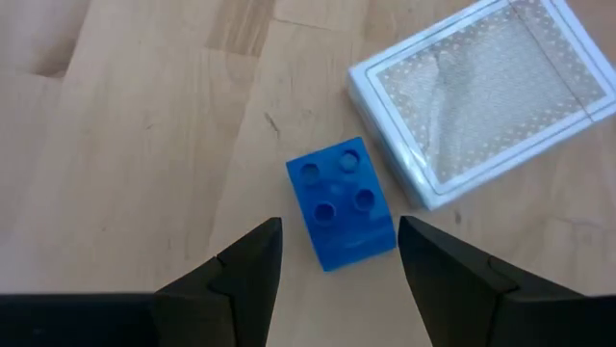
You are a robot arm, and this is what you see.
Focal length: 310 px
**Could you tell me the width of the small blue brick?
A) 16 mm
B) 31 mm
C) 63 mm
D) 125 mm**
B)

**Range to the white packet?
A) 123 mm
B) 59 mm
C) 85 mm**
A)

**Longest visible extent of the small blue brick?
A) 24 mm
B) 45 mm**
B)

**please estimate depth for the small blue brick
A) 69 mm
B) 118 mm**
B)

